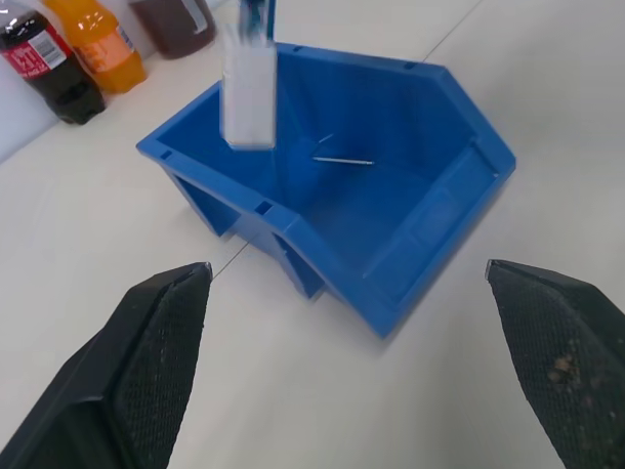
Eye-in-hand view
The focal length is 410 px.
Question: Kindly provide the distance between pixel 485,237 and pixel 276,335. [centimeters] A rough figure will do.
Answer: 13

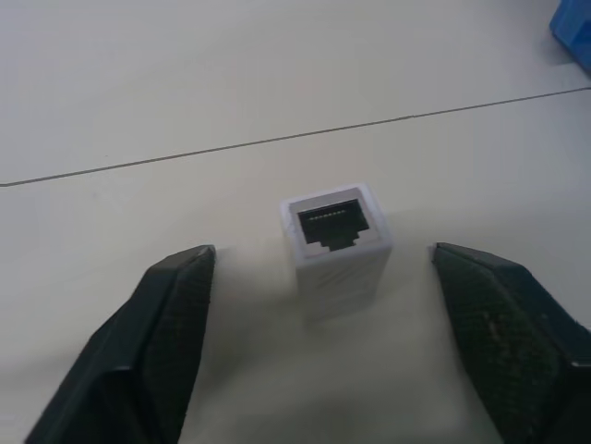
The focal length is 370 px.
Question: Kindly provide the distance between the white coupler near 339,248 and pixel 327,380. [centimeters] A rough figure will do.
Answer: 3

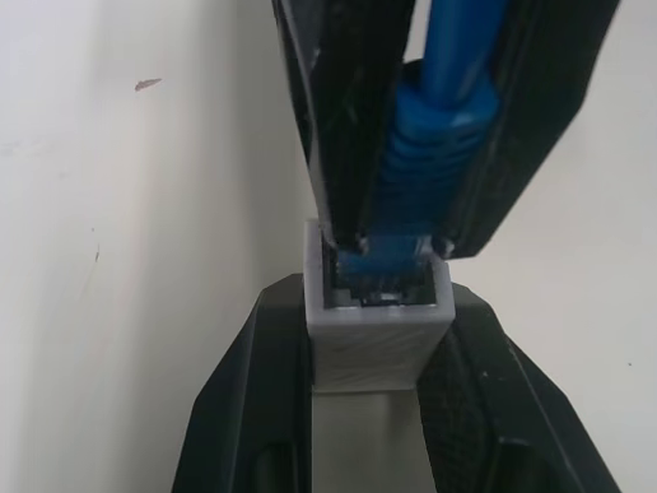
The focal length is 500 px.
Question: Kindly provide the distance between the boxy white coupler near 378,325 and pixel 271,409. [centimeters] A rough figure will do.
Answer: 2

